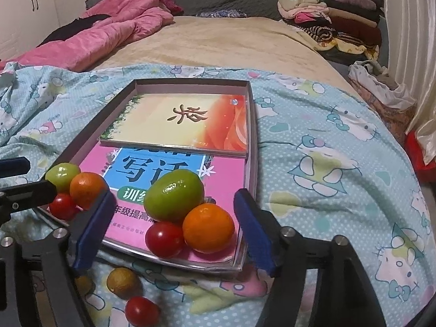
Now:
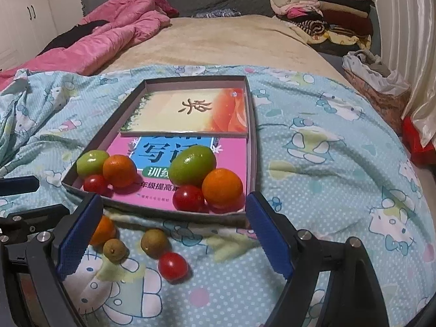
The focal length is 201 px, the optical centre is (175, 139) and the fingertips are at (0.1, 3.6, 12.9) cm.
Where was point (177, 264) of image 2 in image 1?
[145, 313]
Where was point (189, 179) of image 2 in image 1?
[167, 214]
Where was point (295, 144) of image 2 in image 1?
[303, 171]
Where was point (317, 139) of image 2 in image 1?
[329, 165]
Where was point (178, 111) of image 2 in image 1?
[167, 119]
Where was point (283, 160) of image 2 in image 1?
[288, 191]
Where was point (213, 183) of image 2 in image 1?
[196, 225]
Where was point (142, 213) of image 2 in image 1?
[110, 249]
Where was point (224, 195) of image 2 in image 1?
[209, 241]
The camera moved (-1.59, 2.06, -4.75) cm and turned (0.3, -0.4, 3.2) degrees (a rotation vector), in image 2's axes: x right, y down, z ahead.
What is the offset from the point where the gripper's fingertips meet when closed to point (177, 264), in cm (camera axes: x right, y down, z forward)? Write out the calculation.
Match in image 1: (145, 313)
Lens distortion: too large to triangulate
Depth ≈ 15.2 cm
Right of the camera ≈ 0.2 cm
Down from the camera ≈ 11.1 cm
From the fingertips = (right, down, depth) − fingertips = (0.2, 11.1, 15.2) − (0.1, 3.6, 12.9) = (0.1, 7.5, 2.3) cm
Is that point where the fingertips would close? no
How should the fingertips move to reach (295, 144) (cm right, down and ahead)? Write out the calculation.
Match in image 1: (303, 171)
Lens distortion: too large to triangulate
Depth ≈ 23.5 cm
Right of the camera ≈ 16.1 cm
Down from the camera ≈ 0.8 cm
From the fingertips = (right, down, depth) − fingertips = (16.1, 0.8, 23.5) − (0.1, 3.6, 12.9) = (16.0, -2.8, 10.6) cm
Is that point where the fingertips would close? no
